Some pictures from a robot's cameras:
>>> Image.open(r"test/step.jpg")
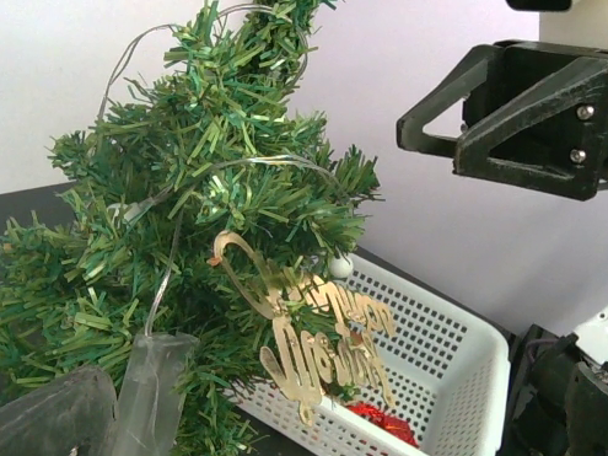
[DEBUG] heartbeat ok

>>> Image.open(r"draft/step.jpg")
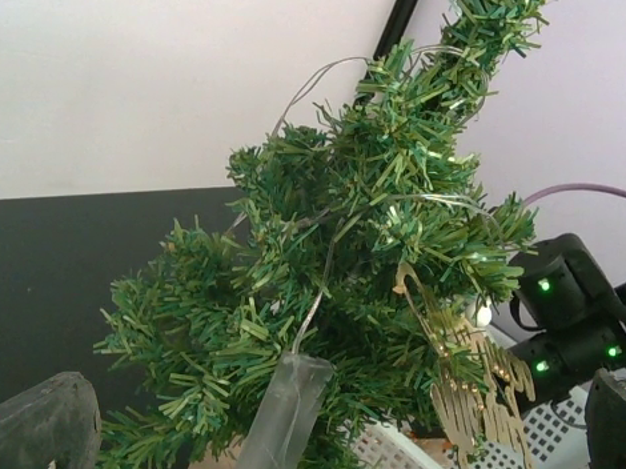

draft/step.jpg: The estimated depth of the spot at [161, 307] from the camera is 11 in.
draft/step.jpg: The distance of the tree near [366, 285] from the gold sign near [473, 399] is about 3 in.
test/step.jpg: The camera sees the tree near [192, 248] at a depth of 10 in.
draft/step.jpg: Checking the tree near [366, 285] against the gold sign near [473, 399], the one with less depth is the gold sign.
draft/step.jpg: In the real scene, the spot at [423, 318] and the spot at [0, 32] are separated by 23 in, point to point.
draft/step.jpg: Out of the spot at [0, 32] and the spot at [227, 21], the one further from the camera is the spot at [227, 21].
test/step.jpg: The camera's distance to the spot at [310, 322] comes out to 9 in.
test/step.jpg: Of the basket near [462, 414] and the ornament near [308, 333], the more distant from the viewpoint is the basket.
